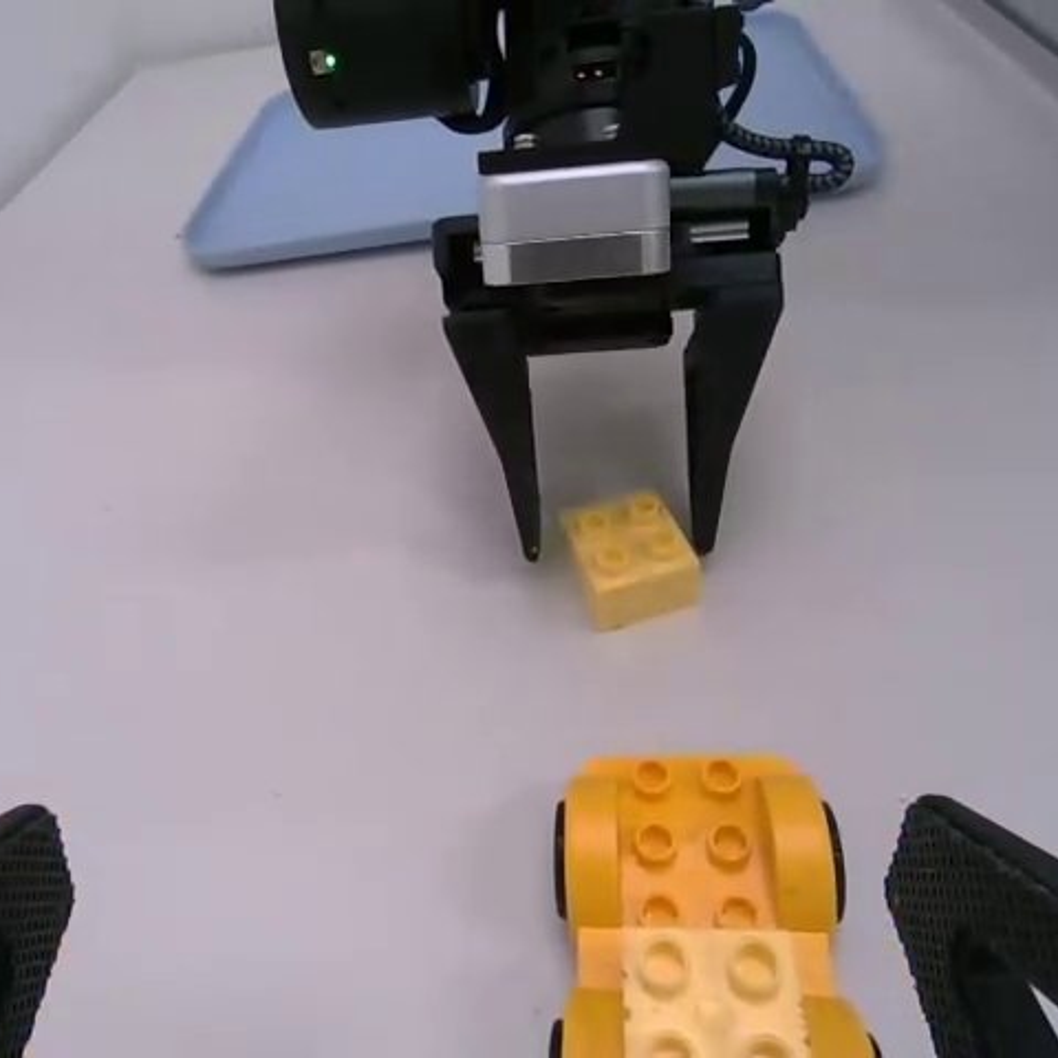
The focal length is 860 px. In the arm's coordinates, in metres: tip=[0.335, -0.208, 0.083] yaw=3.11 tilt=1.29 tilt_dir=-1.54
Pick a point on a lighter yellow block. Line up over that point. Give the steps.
Lighter yellow block: at (713, 995)
Going straight down, the gripper lands: below the image
Offset right in the image ≈ 0.025 m
Offset up in the image ≈ 0.011 m
Image right, in the arm's axes = (cos(yaw), sin(yaw)) = (cos(3.11), sin(3.11)) = (-1.000, 0.032)
Image up, in the arm's axes = (-sin(yaw), cos(yaw)) = (-0.032, -1.000)
Move = offset right · image right + offset up · image up = 0.025 · (-1.000, 0.032) + 0.011 · (-0.032, -1.000) = (-0.025, -0.010) m
Goal = tip + move = (0.335, -0.208) + (-0.025, -0.010) = (0.310, -0.218) m
Length of the move = √((-0.025)² + (-0.010)²) = 0.027 m
Lined up before the move (within 0.02 m)? 0.027 ≥ 0.02, so no
